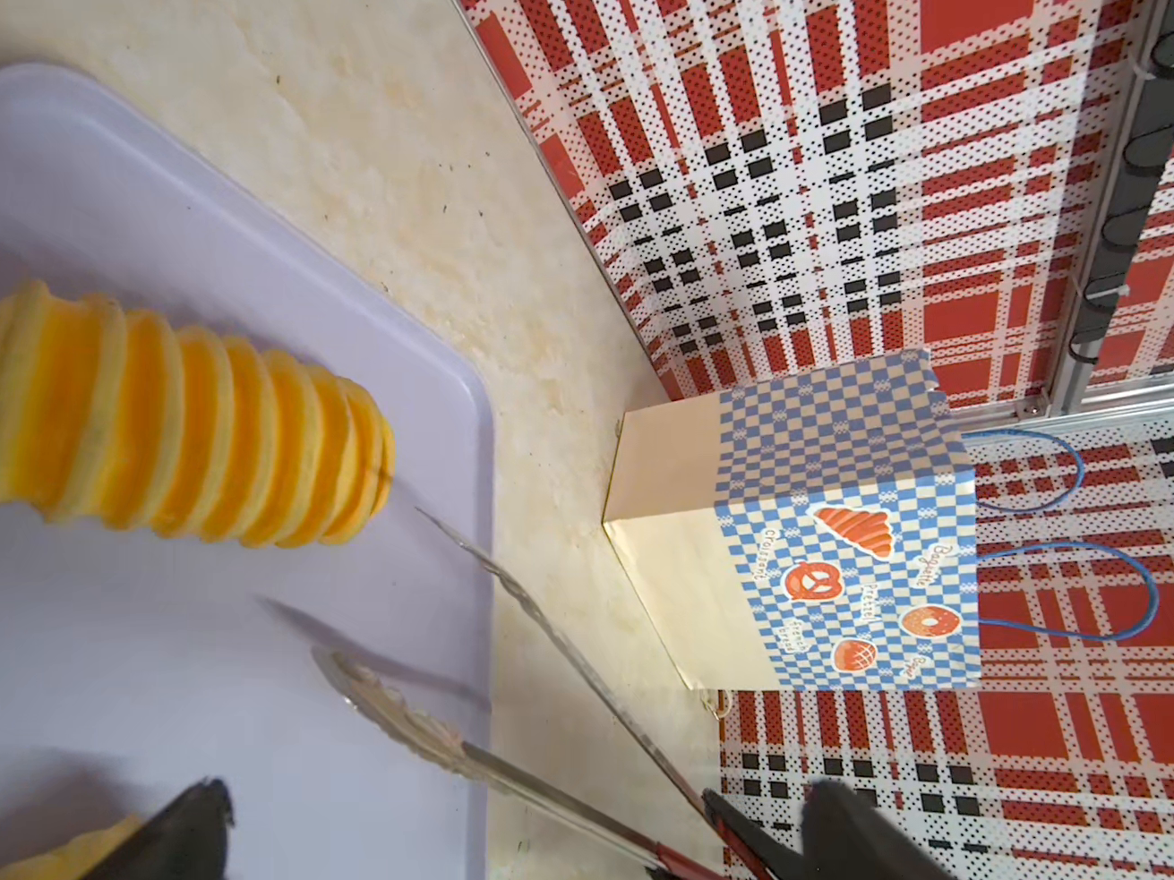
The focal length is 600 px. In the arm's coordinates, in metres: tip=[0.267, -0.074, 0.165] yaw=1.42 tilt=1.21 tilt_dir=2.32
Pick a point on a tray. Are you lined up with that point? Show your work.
Tray: at (15, 675)
Going straight down, the gripper lands at: (35, 778)
Error right in the image ≈ -0.011 m
Error up in the image ≈ 0.025 m
Image right, in the arm's axes = (cos(yaw), sin(yaw)) = (cos(1.42), sin(1.42)) = (0.150, 0.989)
Image up, in the arm's axes = (-sin(yaw), cos(yaw)) = (-0.989, 0.150)
Move = error right × image right + error up × image up = -0.011 × (0.150, 0.989) + 0.025 × (-0.989, 0.150) = (-0.026, -0.007) m
New position = tip + move = (0.267, -0.074) + (-0.026, -0.007) = (0.241, -0.081) m
Distance to move = √((-0.026)² + (-0.007)²) = 0.027 m
Lined up (within 0.02 m)? 0.027 ≥ 0.02, so no
